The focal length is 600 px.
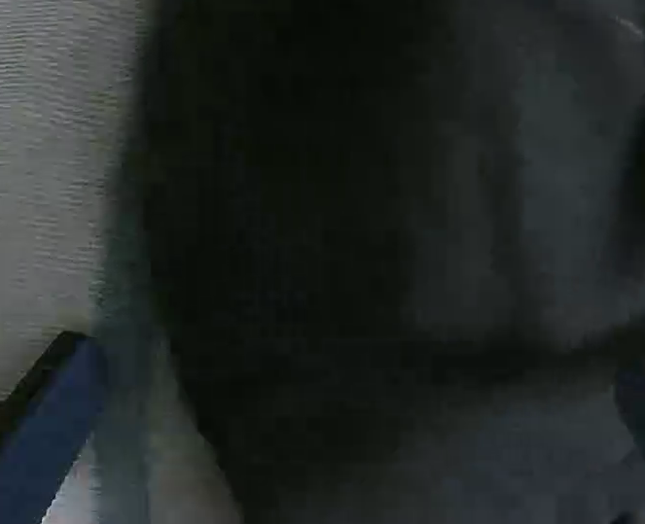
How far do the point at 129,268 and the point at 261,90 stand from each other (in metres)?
0.043

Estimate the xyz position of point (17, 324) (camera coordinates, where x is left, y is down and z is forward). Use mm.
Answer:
(60, 14, 107)

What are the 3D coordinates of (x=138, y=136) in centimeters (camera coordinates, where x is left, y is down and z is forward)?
(3.5, -2.3, 10.8)

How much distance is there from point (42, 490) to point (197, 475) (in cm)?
5.0

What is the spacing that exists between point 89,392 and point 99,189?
3.8cm

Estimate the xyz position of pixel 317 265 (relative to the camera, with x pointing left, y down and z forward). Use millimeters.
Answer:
(1, 1, 113)

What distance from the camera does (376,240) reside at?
0.369 feet

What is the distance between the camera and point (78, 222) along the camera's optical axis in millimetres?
107

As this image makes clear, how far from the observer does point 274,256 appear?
114 mm

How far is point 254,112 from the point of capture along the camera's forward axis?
10.9cm

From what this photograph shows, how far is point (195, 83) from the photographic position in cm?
10.8

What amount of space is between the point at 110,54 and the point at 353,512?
0.340 ft

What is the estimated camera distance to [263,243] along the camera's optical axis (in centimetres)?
11.3

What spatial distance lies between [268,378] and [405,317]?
30 mm

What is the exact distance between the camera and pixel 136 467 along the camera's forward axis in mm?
125

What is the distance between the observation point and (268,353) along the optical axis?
4.64 inches

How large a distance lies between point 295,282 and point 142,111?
0.143 feet

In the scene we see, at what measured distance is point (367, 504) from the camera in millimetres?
119
